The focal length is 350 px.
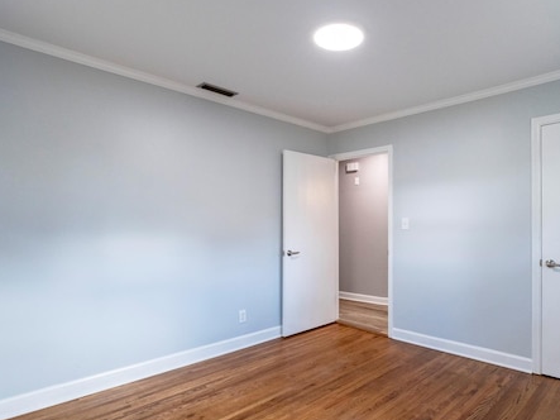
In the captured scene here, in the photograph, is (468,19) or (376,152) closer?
(468,19)

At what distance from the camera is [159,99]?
126 inches

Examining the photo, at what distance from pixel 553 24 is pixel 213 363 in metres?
3.60

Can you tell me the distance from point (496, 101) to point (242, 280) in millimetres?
2957

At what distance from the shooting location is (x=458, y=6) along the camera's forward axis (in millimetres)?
1939

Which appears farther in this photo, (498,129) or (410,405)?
(498,129)

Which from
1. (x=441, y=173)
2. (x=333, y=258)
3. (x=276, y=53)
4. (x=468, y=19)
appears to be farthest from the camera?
(x=333, y=258)

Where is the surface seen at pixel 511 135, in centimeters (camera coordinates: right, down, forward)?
(205, -65, 296)

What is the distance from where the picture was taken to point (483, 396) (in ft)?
7.90

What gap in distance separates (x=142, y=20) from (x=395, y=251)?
3040 mm

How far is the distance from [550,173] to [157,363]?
3618 mm

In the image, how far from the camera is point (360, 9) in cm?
203

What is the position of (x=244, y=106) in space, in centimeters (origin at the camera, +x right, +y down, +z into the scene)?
(-34, -105, 373)

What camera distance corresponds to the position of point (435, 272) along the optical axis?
3.44m

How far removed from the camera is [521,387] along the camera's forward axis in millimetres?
2505

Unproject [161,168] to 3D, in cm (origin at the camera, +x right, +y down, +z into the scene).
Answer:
(-99, -34, 316)

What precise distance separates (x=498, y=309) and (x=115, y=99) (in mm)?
3673

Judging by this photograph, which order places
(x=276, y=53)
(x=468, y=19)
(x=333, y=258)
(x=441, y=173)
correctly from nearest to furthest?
(x=468, y=19), (x=276, y=53), (x=441, y=173), (x=333, y=258)

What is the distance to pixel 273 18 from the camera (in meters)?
2.17

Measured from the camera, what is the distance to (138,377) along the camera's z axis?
295 centimetres

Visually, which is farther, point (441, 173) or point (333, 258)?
point (333, 258)

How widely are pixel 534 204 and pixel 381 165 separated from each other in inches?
110

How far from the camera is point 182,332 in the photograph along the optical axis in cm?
323
